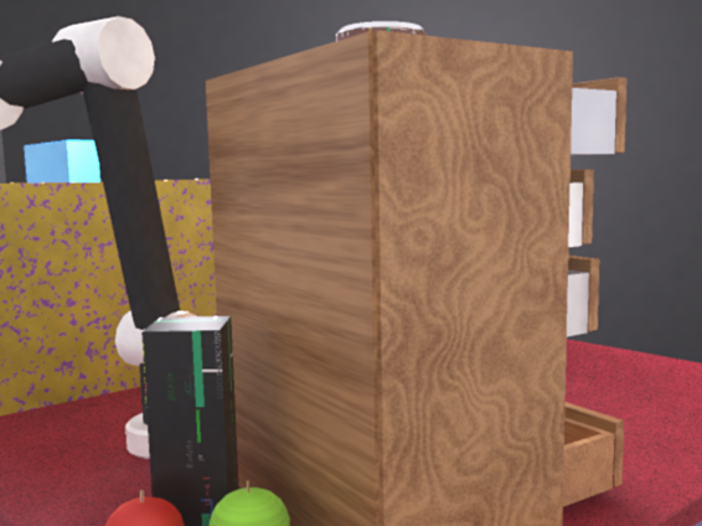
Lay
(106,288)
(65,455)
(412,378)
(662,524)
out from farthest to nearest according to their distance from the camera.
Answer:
1. (106,288)
2. (65,455)
3. (662,524)
4. (412,378)

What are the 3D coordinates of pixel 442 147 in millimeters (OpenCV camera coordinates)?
(69, -88, 566)

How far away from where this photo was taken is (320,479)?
2.113ft

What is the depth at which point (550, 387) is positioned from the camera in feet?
2.149

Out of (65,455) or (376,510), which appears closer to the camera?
(376,510)

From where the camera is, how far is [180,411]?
66.8cm

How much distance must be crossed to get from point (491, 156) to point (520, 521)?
321mm

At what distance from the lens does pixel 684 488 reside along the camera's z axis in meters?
0.771

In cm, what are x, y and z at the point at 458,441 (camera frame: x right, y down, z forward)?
(8.8, 14.5, 60.2)

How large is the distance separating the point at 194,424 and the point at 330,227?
0.743 ft

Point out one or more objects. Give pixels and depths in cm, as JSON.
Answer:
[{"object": "box", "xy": [191, 416], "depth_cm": 66.8}]

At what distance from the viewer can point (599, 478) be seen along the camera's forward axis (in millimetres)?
735

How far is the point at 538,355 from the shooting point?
0.643m

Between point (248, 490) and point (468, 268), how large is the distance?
0.879 ft

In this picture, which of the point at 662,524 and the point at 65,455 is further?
the point at 65,455

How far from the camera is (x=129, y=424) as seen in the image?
912mm

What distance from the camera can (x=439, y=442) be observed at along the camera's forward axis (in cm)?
59.2

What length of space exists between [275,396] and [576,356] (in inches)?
31.06
